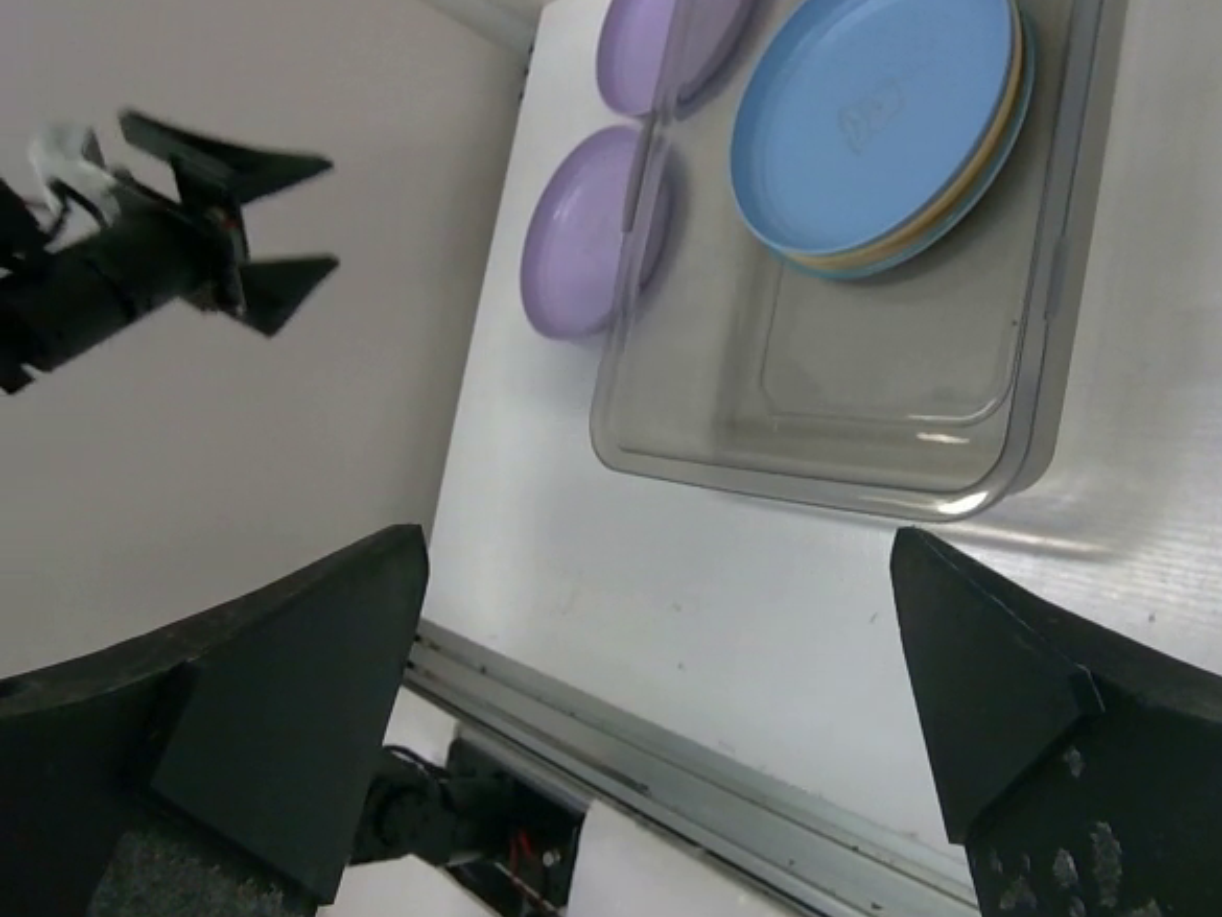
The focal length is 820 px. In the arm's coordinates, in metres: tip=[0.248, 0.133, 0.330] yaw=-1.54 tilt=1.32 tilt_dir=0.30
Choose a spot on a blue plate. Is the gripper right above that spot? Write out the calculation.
Blue plate: pixel (874, 90)
Where the gripper would land: (1200, 649)
Gap right in the picture ≈ -0.108 m
Gap up in the picture ≈ 0.339 m
Picture right, in the arm's axes = (cos(yaw), sin(yaw)) = (cos(-1.54), sin(-1.54)) = (0.031, -1.000)
Picture up, in the arm's axes = (-sin(yaw), cos(yaw)) = (1.000, 0.031)
Move = gap right * picture right + gap up * picture up = -0.108 * (0.031, -1.000) + 0.339 * (1.000, 0.031) = (0.336, 0.119) m
New position = tip + move = (0.248, 0.133) + (0.336, 0.119) = (0.584, 0.252) m
Distance to move = sqrt(0.336^2 + 0.119^2) = 0.356 m
Lined up (within 0.02 m)? 0.356 >= 0.02, so no
